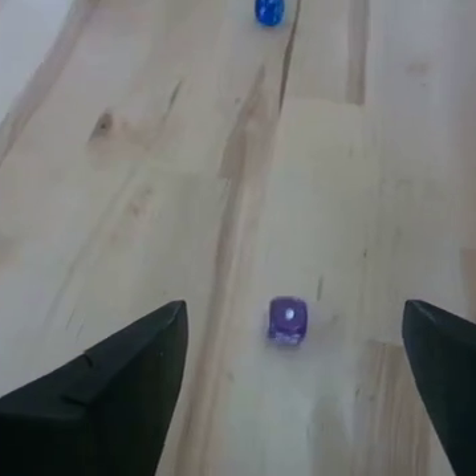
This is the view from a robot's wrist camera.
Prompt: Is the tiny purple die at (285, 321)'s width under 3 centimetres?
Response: Yes

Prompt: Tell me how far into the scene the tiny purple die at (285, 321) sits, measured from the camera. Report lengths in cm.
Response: Roughly 15.2 centimetres from the viewpoint.

